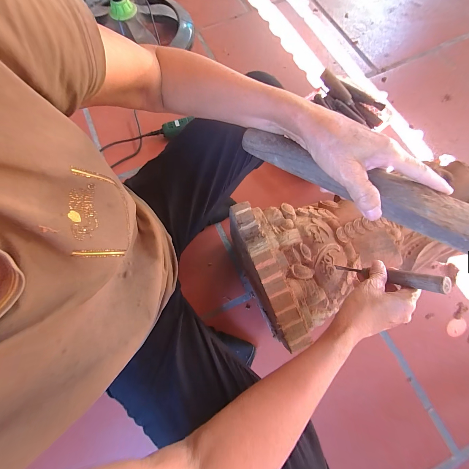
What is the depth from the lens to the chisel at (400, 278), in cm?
34.8
